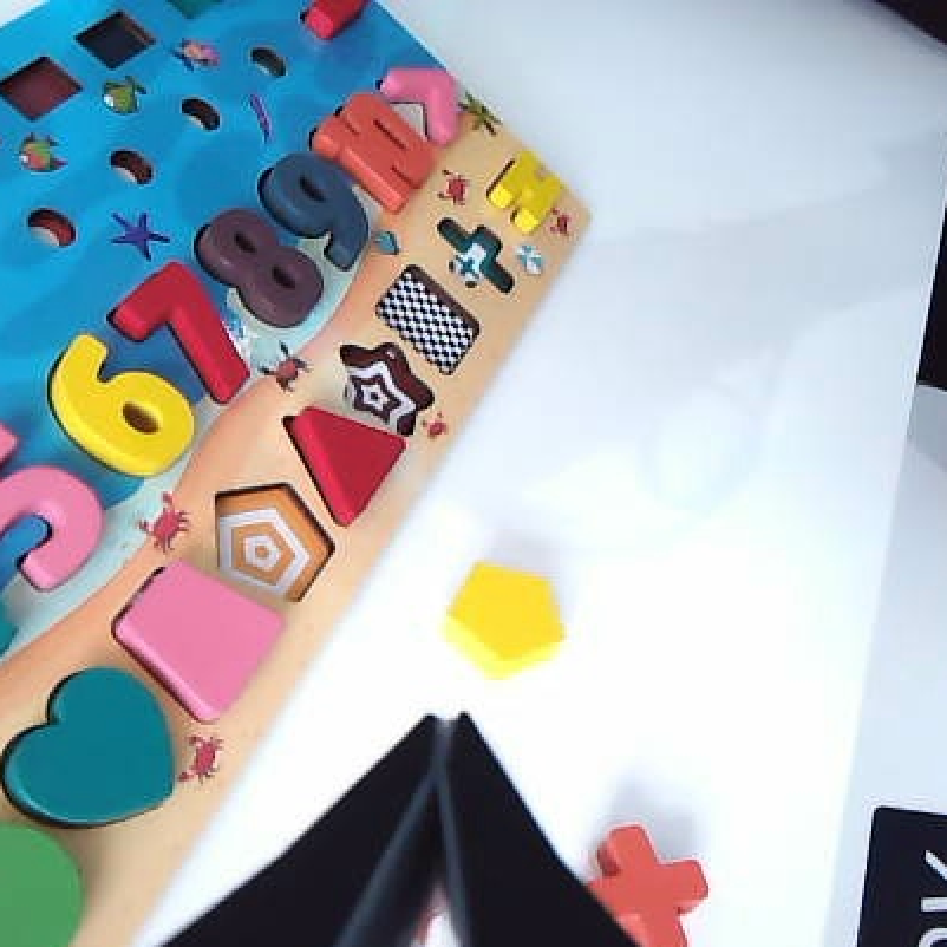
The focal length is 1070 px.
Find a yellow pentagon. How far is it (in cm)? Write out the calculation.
Position in the image: (501, 619)
Edge pixels: (456, 596), (556, 646)
Size in the image = √((556 - 456)² + (646 - 596)²) = 112 px
True size ≈ 3.3 cm
Distance from the camera = focal length × true size / size in the image = 1070 × 3.3 / 112 = 31.5 cm
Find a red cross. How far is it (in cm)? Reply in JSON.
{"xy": [643, 891], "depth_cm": 28.4}
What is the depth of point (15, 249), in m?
0.301
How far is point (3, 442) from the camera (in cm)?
26.8
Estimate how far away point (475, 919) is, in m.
0.076
